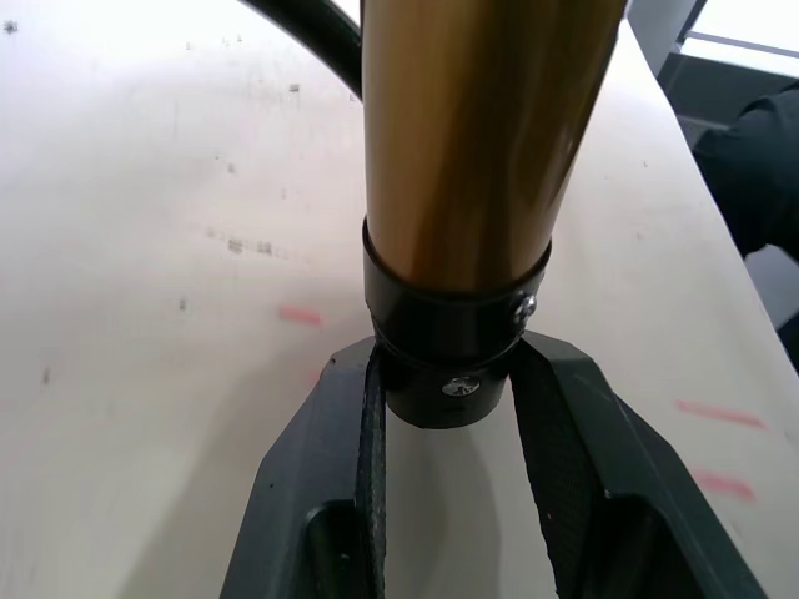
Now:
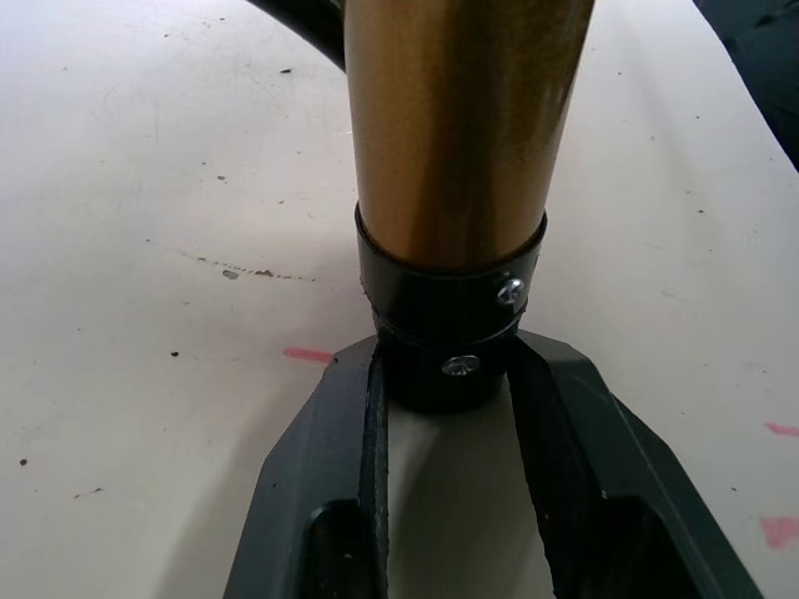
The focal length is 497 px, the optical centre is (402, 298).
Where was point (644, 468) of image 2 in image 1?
on the gripper
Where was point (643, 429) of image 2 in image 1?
on the gripper
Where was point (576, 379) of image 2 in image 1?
on the gripper
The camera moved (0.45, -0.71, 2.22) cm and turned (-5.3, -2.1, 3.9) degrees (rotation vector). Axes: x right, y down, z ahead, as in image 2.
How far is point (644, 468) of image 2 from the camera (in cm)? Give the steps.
Same point in image 1: it moves with the camera, so can't triangulate
Depth ≈ 6.3 cm
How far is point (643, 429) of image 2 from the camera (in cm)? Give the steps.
Same point in image 1: it moves with the camera, so can't triangulate
Depth ≈ 6.7 cm
